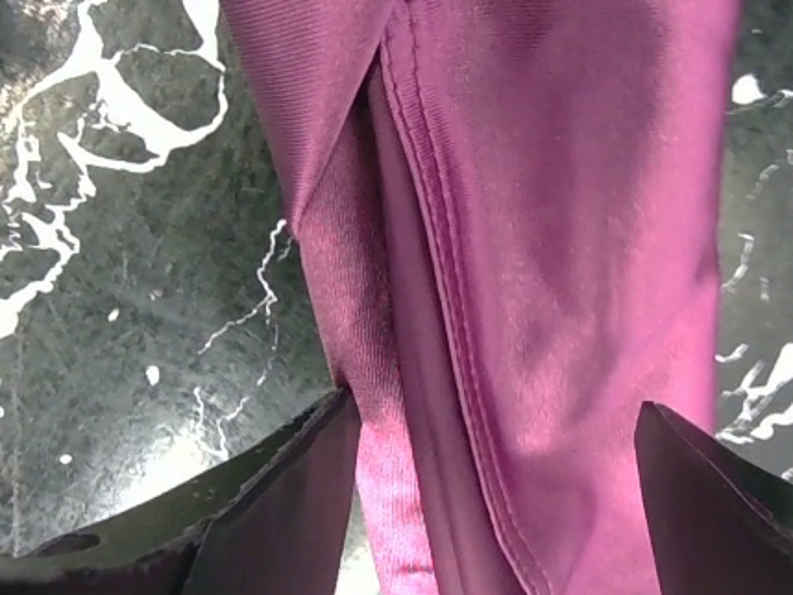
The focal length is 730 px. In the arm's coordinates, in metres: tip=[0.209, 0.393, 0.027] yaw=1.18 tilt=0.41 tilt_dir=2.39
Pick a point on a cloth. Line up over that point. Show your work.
Cloth: at (487, 60)
Where the gripper would land: (491, 419)
Gap right in the image ≈ 0.002 m
Gap up in the image ≈ 0.069 m
Image right, in the arm's axes = (cos(yaw), sin(yaw)) = (cos(1.18), sin(1.18)) = (0.381, 0.925)
Image up, in the arm's axes = (-sin(yaw), cos(yaw)) = (-0.925, 0.381)
Move = gap right × image right + gap up × image up = 0.002 × (0.381, 0.925) + 0.069 × (-0.925, 0.381) = (-0.063, 0.028) m
New position = tip + move = (0.209, 0.393) + (-0.063, 0.028) = (0.146, 0.421) m
Distance to move = √((-0.063)² + 0.028²) = 0.069 m
Already lined up (within 0.02 m)? 0.069 ≥ 0.02, so no
